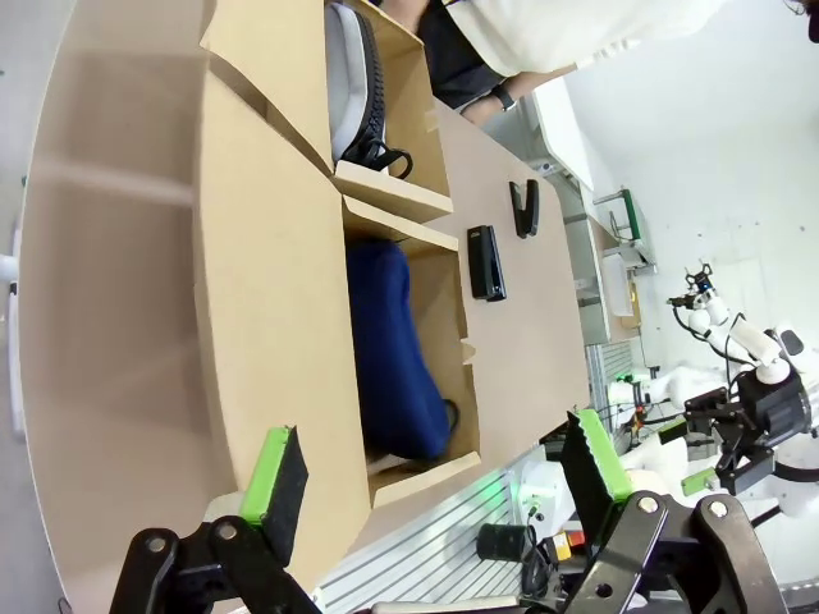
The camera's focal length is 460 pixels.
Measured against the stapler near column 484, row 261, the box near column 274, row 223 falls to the left in the image.
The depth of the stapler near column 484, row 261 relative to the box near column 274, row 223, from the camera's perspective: farther.
